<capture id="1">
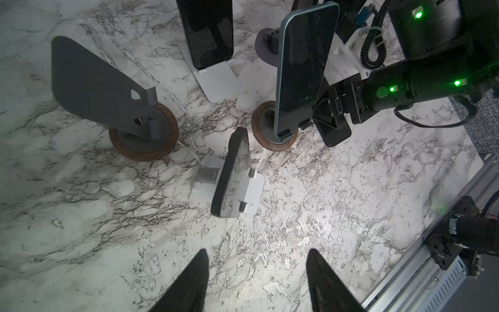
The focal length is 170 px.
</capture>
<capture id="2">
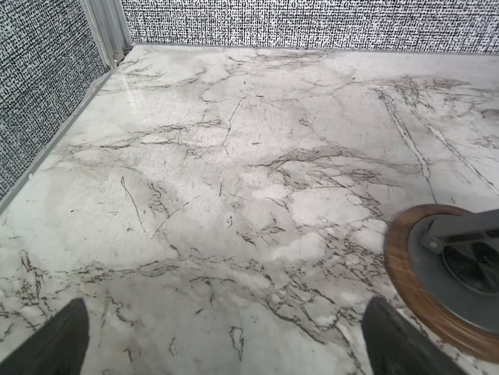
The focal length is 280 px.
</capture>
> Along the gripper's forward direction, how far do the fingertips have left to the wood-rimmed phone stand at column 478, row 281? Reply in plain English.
I'd say 5.6 centimeters.
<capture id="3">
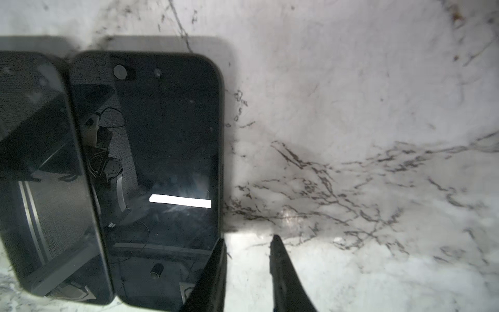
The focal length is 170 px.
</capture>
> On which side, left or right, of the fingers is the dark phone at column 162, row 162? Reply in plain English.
My answer: left.
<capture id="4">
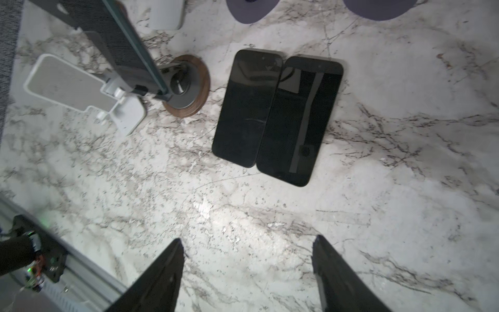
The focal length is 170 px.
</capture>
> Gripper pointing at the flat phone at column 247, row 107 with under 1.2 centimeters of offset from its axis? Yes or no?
no
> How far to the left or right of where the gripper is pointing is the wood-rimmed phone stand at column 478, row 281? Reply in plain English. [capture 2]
My estimate is 15.5 centimeters right.
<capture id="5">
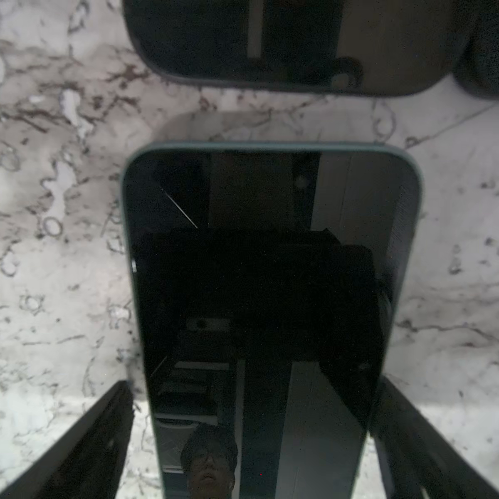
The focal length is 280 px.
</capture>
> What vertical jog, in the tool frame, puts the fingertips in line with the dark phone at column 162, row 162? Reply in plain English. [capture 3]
4.3 centimeters up.
